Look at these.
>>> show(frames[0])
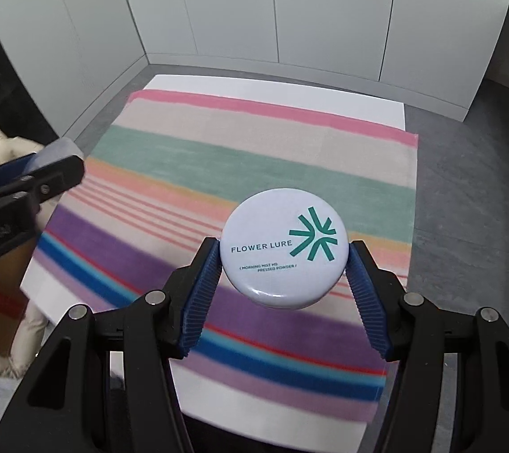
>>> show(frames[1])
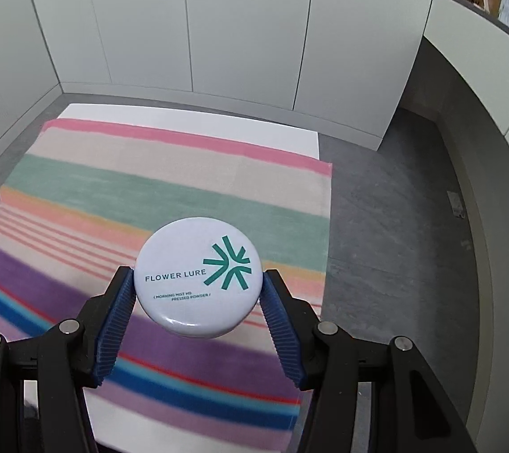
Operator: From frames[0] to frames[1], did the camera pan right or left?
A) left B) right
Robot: B
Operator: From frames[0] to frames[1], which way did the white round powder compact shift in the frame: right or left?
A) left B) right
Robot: A
